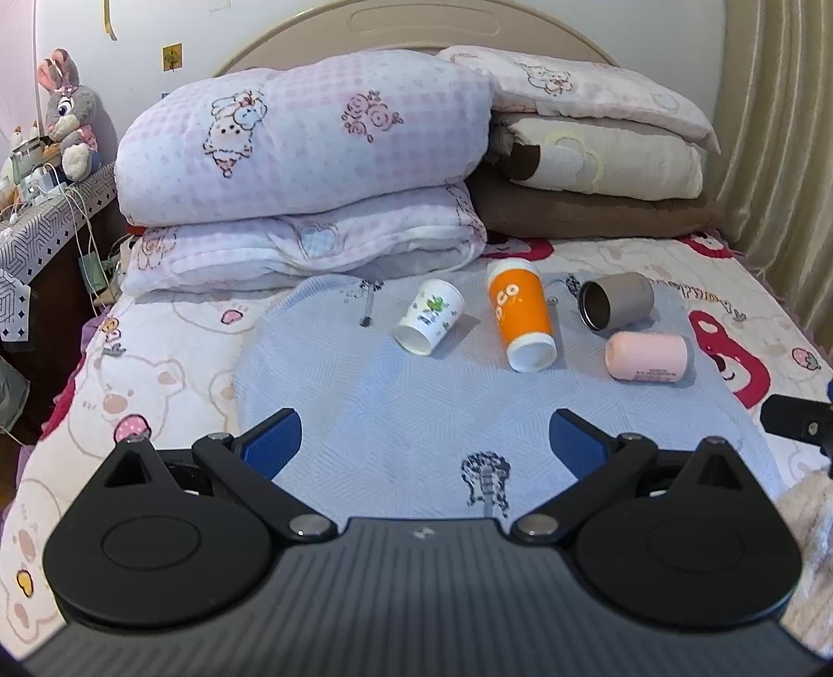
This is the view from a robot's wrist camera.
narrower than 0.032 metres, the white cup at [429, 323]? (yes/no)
No.

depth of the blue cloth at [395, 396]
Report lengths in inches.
17.0 inches.

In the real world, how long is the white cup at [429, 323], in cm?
10.0 centimetres.

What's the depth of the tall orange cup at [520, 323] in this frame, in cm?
44.3 centimetres.

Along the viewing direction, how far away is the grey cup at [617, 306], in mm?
469 millimetres.

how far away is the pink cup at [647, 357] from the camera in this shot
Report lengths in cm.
40.6 centimetres.

